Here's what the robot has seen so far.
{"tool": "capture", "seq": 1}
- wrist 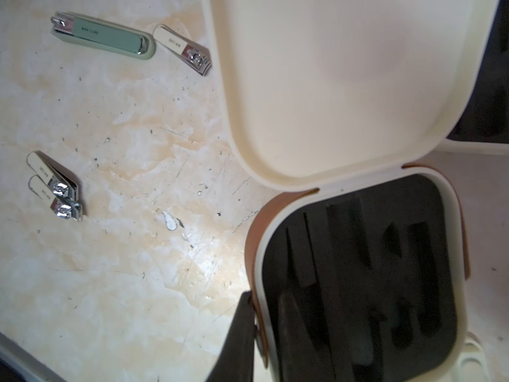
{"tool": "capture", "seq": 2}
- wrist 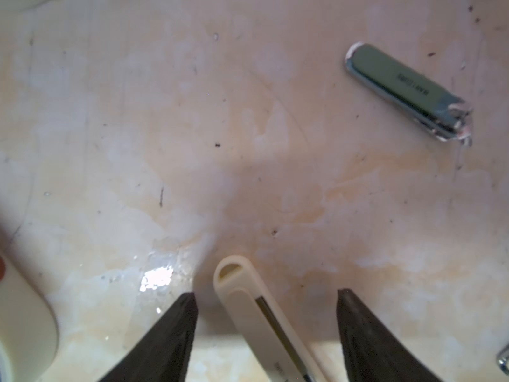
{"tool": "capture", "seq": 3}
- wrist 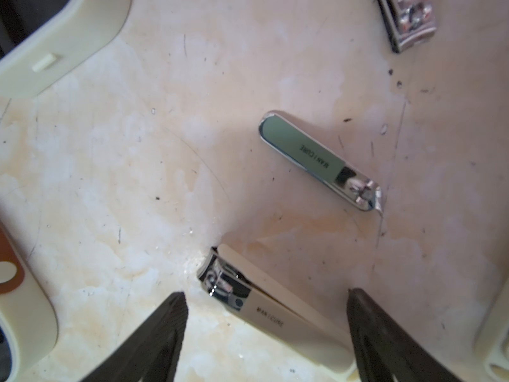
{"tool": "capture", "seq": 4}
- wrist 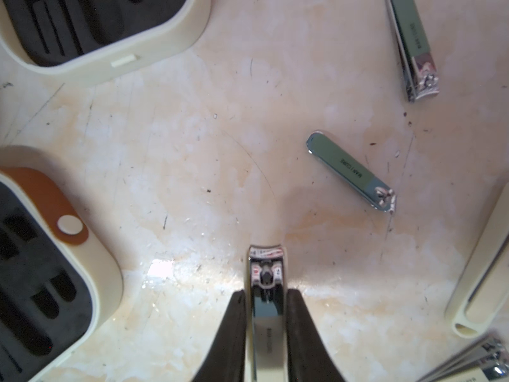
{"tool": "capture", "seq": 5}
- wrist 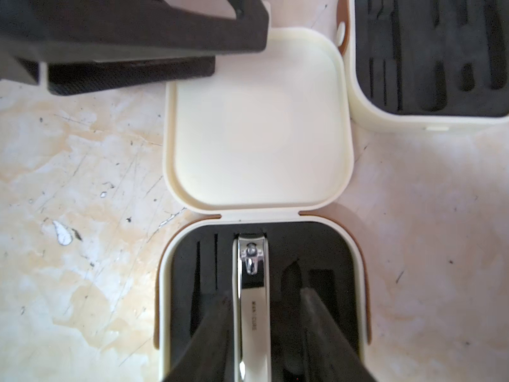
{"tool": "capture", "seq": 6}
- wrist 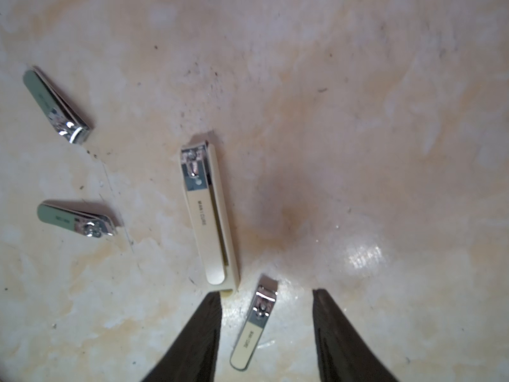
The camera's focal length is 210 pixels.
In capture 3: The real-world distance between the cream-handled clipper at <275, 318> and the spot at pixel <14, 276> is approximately 15 cm.
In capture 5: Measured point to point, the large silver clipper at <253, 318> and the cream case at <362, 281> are 6 cm apart.
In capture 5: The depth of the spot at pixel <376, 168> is 13 cm.
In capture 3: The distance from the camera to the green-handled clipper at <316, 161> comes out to 9 cm.
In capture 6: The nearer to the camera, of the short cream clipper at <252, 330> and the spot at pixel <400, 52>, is the spot at pixel <400, 52>.
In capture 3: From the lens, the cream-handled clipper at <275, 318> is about 11 cm away.
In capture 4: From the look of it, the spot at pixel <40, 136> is 13 cm from the camera.
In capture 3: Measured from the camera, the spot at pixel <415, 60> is 8 cm away.
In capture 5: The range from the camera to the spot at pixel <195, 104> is 13 cm.
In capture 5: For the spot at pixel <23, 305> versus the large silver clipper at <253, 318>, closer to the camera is the large silver clipper at <253, 318>.
